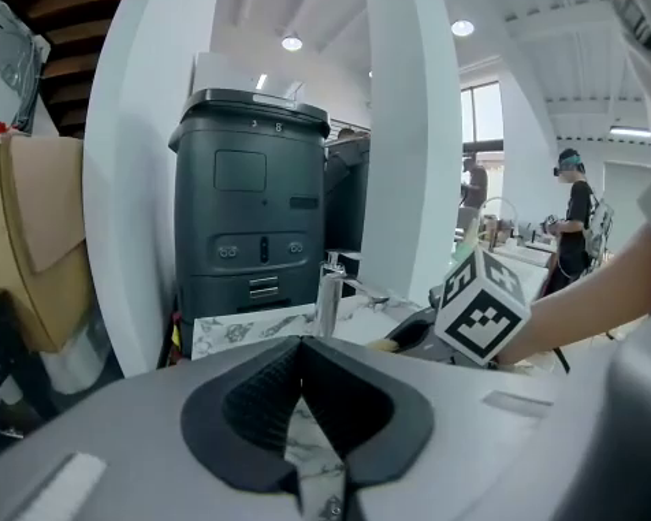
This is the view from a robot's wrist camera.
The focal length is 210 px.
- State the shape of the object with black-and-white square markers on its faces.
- A cube
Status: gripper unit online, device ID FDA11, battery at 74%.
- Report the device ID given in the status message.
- FDA11
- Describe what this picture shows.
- A wide-angle view past dark gripper jaws shows a white-walled workspace with a large dark bin, a pump bottle on a marble-patterned surface, a marker cube near someone's arm, and people in the background.
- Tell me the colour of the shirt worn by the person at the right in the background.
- The shirt is black.
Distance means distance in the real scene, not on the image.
- How far does pixel [419, 137] sit from pixel [152, 86]?
- 90.5 centimetres
- Tell me: pixel [341, 114] or pixel [397, 85], which is nearer the camera?
- Pixel [397, 85]
- What's the z-distance of the dark bin @ [250, 208] from the camera?
- 59.2 centimetres
- Does pixel [419, 137] lie farther from the camera than pixel [328, 74]? Return a boolean.
- False
